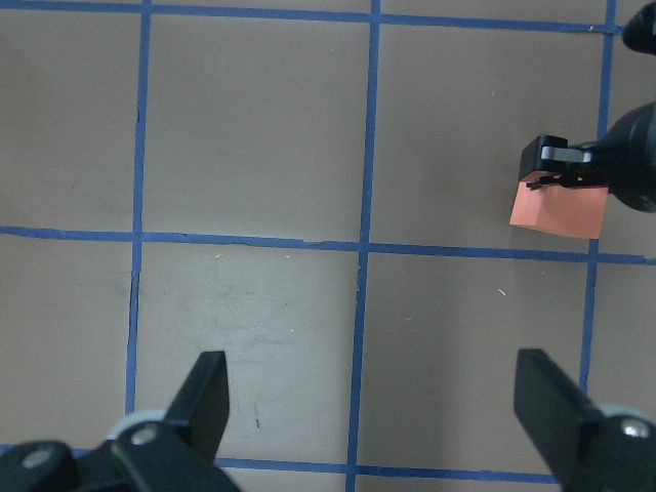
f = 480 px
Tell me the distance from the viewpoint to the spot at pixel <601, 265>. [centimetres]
around 50.2 cm
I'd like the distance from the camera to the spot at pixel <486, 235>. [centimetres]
around 50.2 cm
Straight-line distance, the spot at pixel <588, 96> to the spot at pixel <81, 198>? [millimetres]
around 542 mm
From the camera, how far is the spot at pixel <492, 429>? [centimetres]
around 50.8 cm
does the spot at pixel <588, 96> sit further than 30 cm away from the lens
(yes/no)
yes
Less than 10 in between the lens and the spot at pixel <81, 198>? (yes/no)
no
